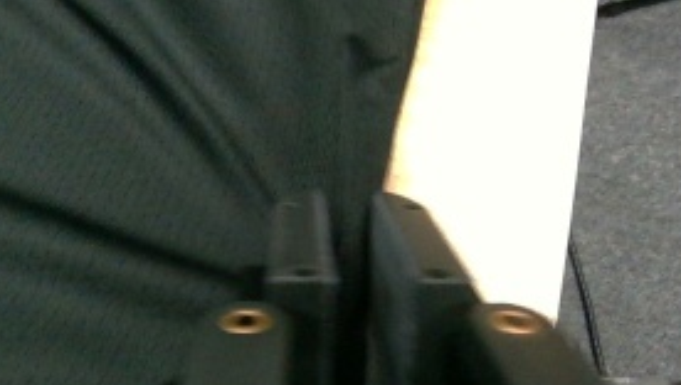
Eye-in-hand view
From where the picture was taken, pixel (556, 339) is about 6.8 centimetres away.
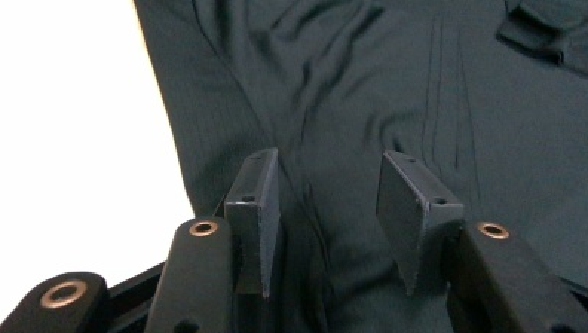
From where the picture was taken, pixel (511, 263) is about 5.9 centimetres away.
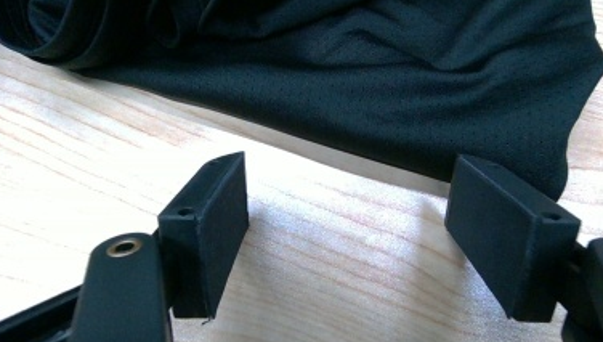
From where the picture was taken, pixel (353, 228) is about 10.7 centimetres away.
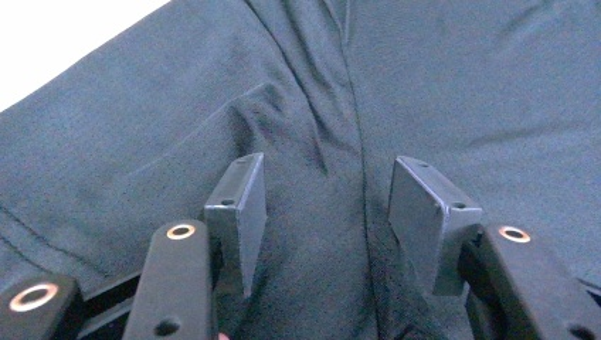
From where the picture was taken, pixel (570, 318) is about 4.9 centimetres away.
